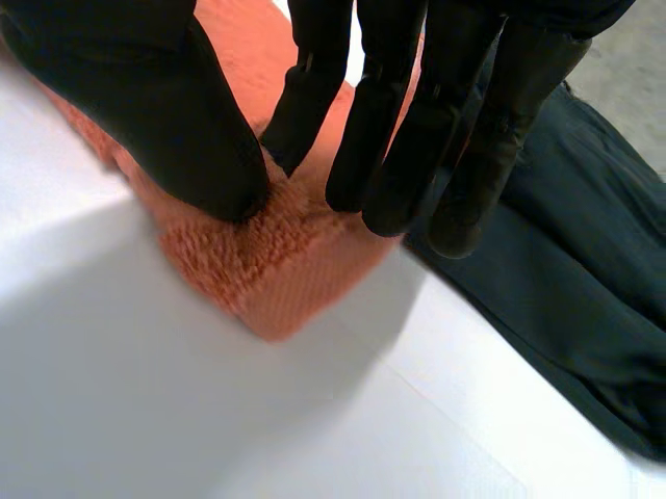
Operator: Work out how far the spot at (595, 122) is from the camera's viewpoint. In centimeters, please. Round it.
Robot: Roughly 30 cm.
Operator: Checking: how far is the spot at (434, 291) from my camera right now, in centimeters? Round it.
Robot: Somewhere near 17 cm.
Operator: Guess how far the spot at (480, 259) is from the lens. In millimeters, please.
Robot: Somewhere near 175 mm.
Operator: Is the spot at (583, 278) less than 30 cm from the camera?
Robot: Yep.
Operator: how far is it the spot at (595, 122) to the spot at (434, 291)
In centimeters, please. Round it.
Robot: Straight line: 23 cm.
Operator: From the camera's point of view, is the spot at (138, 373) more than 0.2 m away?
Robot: Nope.
